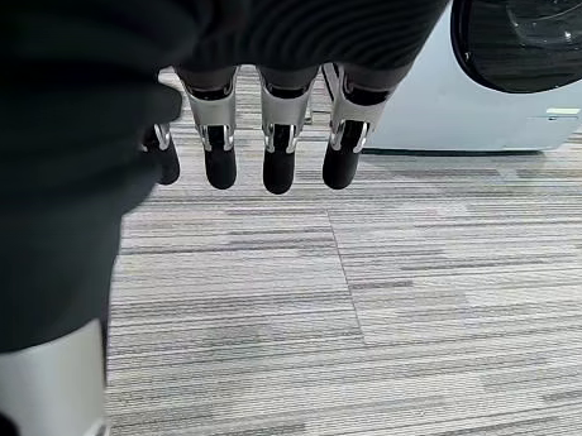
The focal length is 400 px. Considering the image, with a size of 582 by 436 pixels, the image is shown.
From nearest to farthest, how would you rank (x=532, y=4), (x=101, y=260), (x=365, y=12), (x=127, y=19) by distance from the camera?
(x=127, y=19)
(x=101, y=260)
(x=365, y=12)
(x=532, y=4)

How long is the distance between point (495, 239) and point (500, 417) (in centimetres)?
38.9

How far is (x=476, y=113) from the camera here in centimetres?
93.9

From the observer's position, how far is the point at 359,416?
588mm

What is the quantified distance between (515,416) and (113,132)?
77.1 cm

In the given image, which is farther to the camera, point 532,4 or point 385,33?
point 532,4

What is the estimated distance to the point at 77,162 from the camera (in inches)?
3.18

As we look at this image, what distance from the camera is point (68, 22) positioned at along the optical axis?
71 millimetres

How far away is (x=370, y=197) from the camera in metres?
0.90

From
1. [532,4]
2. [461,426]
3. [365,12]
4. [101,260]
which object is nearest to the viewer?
[101,260]

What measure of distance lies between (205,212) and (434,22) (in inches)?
26.33

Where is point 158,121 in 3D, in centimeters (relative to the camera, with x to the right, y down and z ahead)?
(-3.1, -2.3, 9.5)

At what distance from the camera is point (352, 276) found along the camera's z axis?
755mm

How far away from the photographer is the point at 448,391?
25.58 inches

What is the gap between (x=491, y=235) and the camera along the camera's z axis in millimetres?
905

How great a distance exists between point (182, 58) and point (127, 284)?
0.62 metres

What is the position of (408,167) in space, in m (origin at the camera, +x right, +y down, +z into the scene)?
(0.272, -0.116, 0.988)

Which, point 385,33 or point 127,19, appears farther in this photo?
point 385,33

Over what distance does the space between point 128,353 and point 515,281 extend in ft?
2.46

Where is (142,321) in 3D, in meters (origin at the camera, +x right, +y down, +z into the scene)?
(-0.240, 0.166, 0.607)

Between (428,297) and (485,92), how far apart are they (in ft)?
1.47

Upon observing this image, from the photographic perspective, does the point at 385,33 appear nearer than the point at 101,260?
No

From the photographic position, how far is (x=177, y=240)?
0.72m
